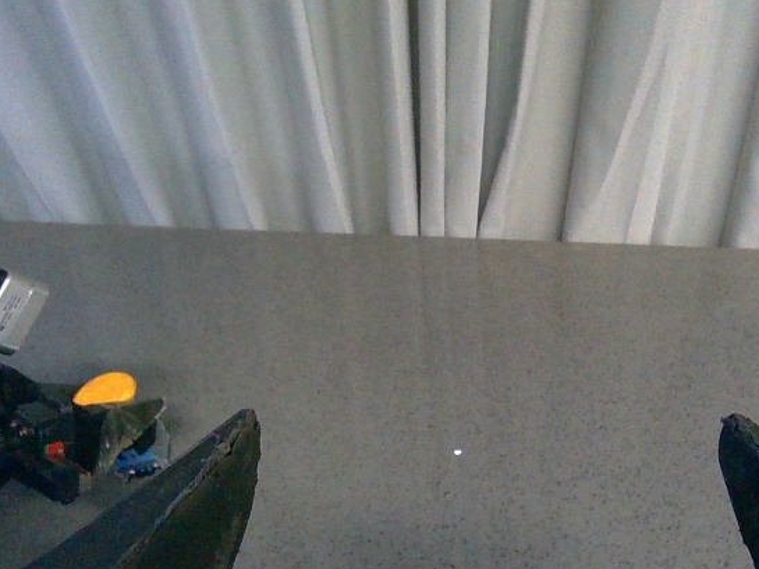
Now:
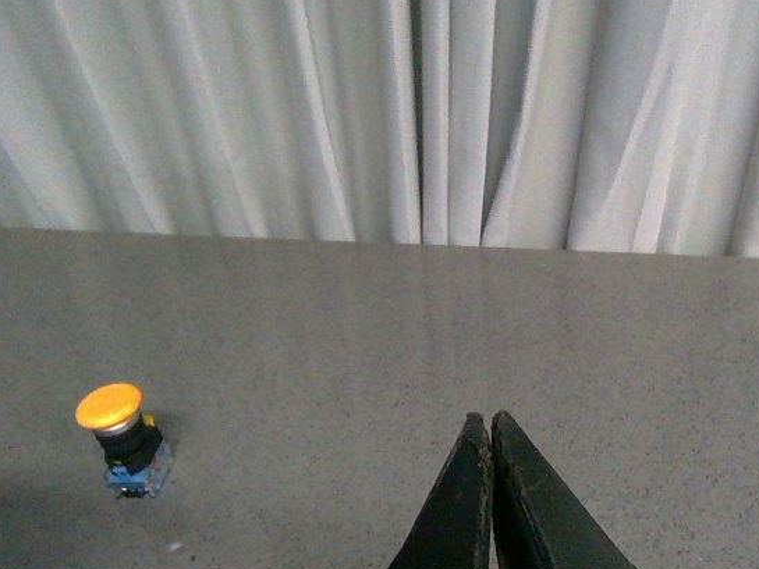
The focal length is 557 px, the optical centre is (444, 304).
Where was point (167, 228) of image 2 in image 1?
[167, 221]
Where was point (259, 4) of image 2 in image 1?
out of view
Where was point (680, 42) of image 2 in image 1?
[672, 35]
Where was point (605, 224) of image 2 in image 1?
[599, 216]
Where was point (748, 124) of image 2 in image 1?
[739, 117]
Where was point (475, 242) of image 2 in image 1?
[472, 234]
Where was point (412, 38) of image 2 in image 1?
[410, 32]
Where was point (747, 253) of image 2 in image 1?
[739, 244]
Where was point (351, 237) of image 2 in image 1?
[349, 229]
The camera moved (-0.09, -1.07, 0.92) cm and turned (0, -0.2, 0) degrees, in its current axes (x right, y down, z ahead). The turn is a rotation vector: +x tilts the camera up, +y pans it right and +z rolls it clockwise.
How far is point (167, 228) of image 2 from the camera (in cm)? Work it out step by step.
Same point in image 1: (167, 221)
Lens distortion: small
Corrected for the turn = (167, 221) rotated by (0, 0.2, 0) degrees = (169, 221)
Parallax in y = 221 - 228 = -7 px, too small to triangulate
Depth by eye: about 75.2 cm
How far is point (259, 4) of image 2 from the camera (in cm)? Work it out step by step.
Same point in image 1: out of view, so can't triangulate
Depth by eye: about 58.1 cm
